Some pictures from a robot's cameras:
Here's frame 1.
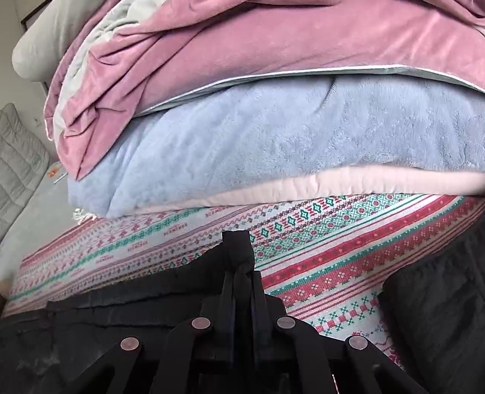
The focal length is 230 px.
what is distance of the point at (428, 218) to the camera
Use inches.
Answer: 8.9
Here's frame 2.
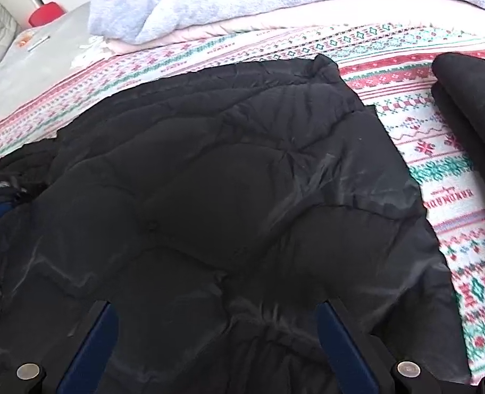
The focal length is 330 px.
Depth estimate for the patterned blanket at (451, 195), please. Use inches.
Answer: 7.8
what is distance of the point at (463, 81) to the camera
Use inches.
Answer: 7.9
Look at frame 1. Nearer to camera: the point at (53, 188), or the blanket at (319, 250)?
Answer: blanket at (319, 250)
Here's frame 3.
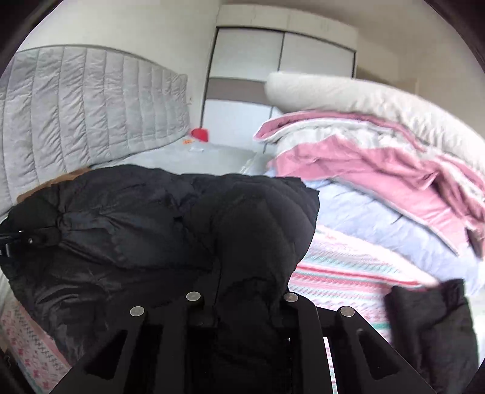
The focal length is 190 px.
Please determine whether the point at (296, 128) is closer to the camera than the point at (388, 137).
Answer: no
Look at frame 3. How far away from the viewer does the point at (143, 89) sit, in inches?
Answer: 33.1
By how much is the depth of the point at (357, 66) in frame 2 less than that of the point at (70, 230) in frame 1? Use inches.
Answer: 5.8
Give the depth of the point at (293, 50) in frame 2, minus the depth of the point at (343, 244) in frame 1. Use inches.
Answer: 5.4
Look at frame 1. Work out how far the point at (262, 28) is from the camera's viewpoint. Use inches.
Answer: 7.2
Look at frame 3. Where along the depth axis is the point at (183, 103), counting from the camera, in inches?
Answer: 55.0
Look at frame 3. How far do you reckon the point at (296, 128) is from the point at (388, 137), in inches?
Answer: 10.8
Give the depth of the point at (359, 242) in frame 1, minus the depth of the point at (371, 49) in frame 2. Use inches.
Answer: -3.9
